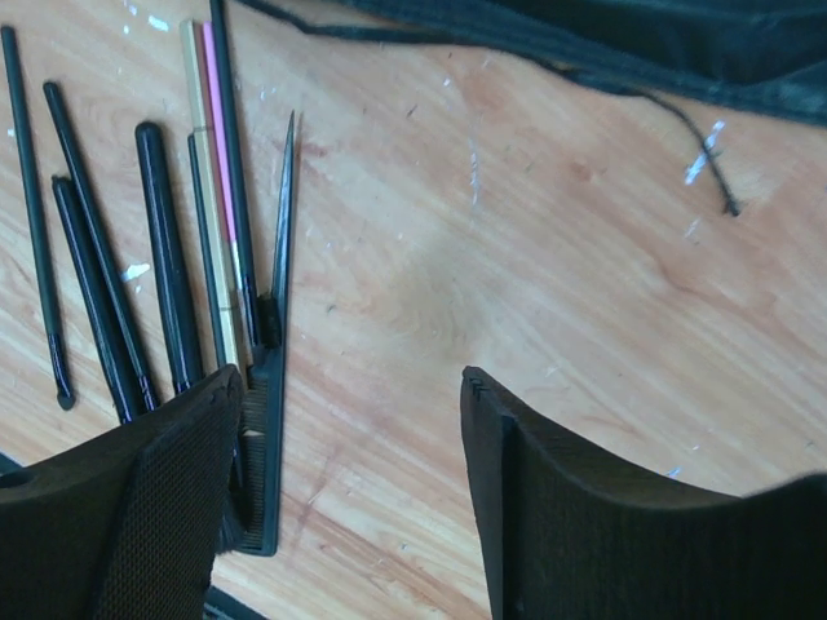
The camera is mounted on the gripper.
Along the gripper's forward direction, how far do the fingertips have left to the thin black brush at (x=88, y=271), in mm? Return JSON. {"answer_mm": 82}
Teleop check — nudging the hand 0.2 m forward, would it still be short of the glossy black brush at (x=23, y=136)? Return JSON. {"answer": false}
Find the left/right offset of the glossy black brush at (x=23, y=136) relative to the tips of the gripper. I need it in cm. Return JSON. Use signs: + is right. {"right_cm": -14.0}
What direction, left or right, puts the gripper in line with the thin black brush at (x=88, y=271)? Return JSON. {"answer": "left"}
